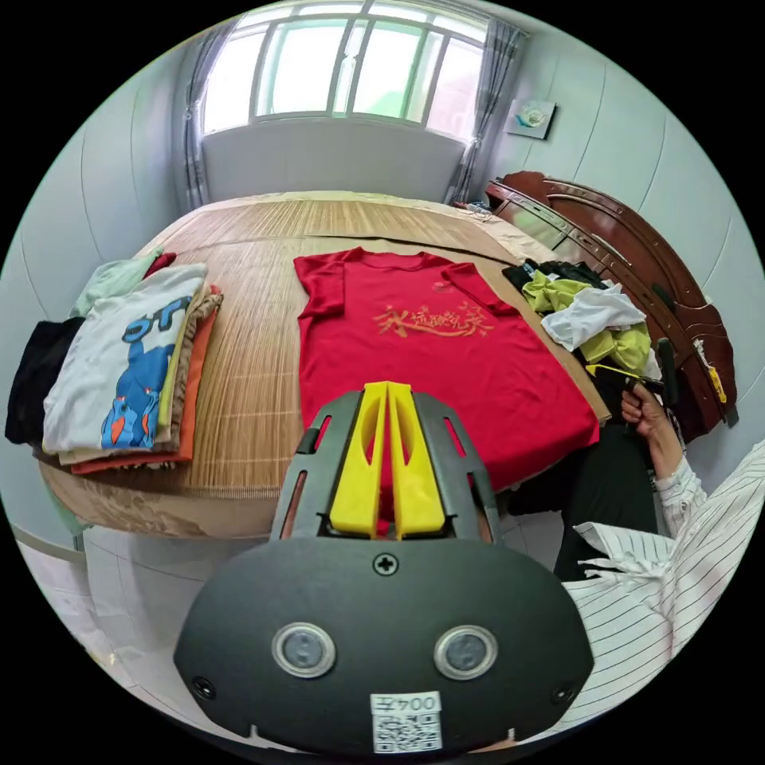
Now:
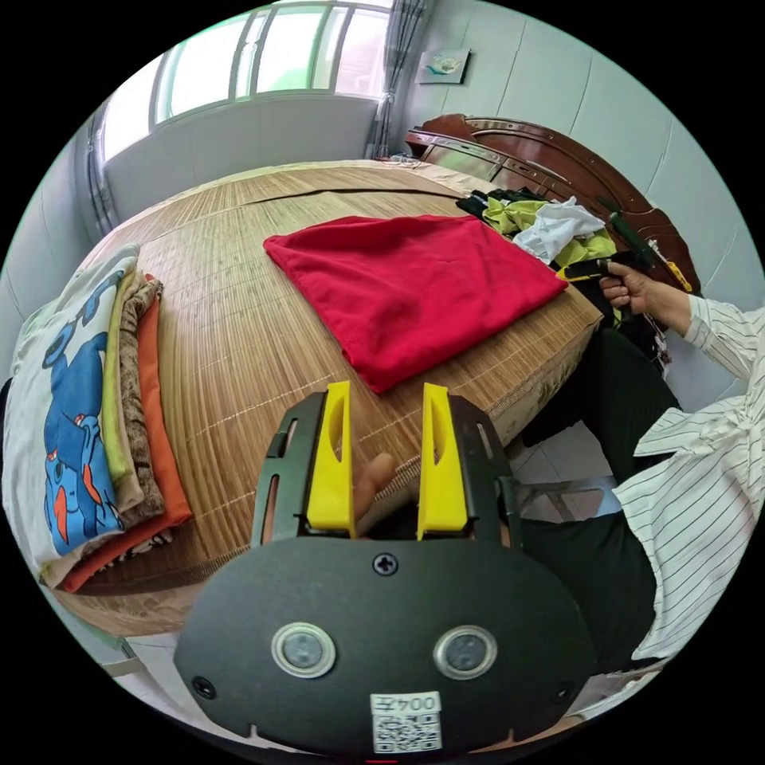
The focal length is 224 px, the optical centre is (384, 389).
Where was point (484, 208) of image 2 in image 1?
[528, 280]
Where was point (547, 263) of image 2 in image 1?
[569, 350]
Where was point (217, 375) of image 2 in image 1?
[237, 385]
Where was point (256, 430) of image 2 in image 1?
[245, 428]
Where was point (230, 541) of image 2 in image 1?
[205, 481]
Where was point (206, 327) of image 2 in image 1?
[242, 348]
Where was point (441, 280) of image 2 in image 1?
[428, 355]
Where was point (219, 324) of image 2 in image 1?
[250, 349]
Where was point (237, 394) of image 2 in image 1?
[244, 402]
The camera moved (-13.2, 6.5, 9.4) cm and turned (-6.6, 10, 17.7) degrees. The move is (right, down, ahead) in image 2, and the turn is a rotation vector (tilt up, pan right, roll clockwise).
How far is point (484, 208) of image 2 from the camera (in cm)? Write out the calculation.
Same point in image 1: (528, 280)
Lens distortion: too large to triangulate
Depth ≈ 77.0 cm
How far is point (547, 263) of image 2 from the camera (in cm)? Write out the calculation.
Same point in image 1: (569, 350)
Lens distortion: too large to triangulate
Depth ≈ 62.9 cm
